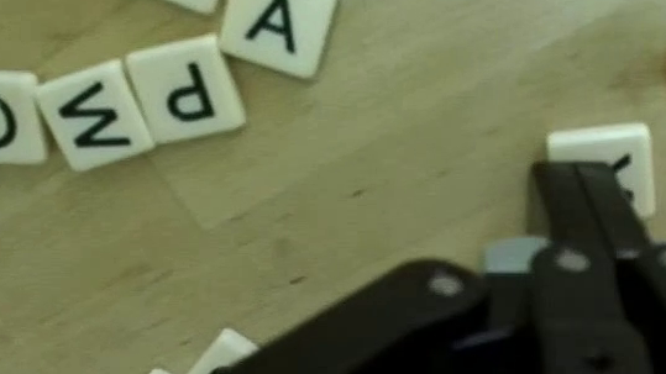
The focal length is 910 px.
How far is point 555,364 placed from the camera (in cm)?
9.6

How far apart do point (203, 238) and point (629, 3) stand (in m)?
0.098

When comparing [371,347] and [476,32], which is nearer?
[371,347]

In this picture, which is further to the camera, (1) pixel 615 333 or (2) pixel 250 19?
(2) pixel 250 19

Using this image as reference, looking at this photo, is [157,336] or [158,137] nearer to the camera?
[158,137]

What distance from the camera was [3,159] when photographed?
0.615ft

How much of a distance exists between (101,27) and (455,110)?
0.069m

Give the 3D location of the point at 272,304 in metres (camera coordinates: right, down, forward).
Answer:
(-0.013, 0.025, 0.197)

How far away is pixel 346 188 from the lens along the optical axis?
7.14 inches

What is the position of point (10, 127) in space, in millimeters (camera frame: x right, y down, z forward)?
(-63, -12, 184)

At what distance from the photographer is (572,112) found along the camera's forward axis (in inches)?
6.52

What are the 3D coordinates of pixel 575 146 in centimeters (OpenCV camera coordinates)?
(4.6, -0.8, 16.7)

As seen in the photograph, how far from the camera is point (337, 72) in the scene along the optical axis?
0.560 ft

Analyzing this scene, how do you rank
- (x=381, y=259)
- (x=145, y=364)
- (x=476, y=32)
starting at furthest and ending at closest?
(x=145, y=364) > (x=381, y=259) > (x=476, y=32)

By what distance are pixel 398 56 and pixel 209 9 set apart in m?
0.035

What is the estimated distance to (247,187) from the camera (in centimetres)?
18.5

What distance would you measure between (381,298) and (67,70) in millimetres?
93

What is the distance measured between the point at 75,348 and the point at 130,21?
0.262ft

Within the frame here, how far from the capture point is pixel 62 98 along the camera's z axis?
7.03 inches

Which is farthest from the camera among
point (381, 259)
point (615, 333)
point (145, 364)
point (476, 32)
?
point (145, 364)

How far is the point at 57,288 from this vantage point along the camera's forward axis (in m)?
0.205

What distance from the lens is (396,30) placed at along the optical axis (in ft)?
0.541

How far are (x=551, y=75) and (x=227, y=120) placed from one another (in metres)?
0.062
